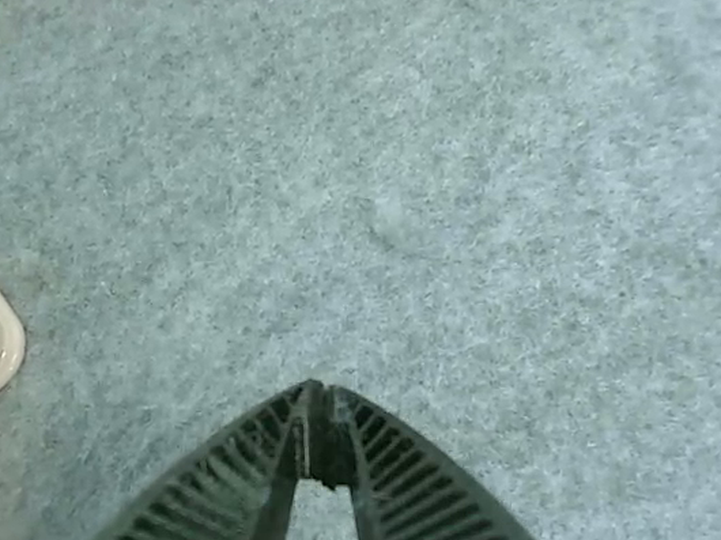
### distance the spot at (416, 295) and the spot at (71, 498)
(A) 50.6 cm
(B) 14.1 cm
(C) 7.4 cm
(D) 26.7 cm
(B) 14.1 cm

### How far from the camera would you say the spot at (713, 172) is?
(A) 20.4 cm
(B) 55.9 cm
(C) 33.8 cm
(A) 20.4 cm

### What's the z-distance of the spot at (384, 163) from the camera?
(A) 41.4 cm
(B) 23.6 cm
(B) 23.6 cm

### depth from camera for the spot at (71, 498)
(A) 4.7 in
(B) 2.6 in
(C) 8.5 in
(C) 8.5 in

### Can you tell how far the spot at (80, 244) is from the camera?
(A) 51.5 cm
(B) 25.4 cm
(B) 25.4 cm

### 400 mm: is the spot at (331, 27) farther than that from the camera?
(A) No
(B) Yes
(A) No

